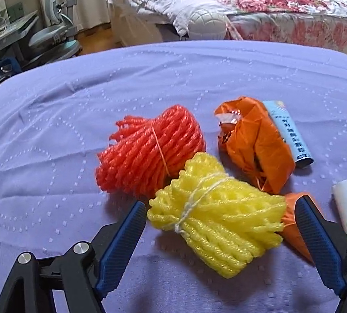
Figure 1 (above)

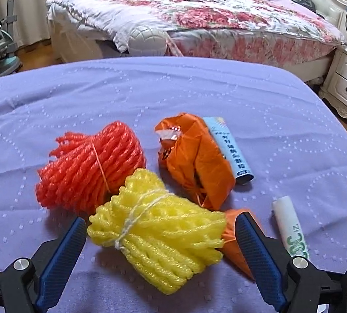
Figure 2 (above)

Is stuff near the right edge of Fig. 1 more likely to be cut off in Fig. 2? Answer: No.
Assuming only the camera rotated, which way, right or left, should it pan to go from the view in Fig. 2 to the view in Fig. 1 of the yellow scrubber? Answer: Left.
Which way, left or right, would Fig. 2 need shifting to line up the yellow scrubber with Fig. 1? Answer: Right.
